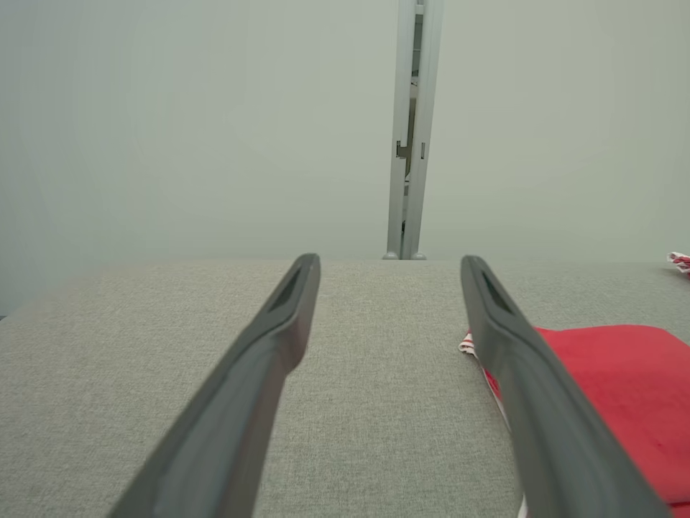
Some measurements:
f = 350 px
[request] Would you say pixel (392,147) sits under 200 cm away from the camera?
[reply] Yep
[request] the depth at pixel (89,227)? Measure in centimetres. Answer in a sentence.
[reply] Seen from the camera, pixel (89,227) lies at a depth of 83.2 cm.
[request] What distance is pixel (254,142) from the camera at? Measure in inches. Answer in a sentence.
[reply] Along the camera's viewing axis, pixel (254,142) is 29.4 in out.
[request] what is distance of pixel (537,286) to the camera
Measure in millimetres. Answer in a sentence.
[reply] The range from the camera to pixel (537,286) is 443 mm.
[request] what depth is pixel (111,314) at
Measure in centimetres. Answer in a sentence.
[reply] Along the camera's viewing axis, pixel (111,314) is 40.8 cm out.
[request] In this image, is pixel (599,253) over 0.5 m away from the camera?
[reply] Yep
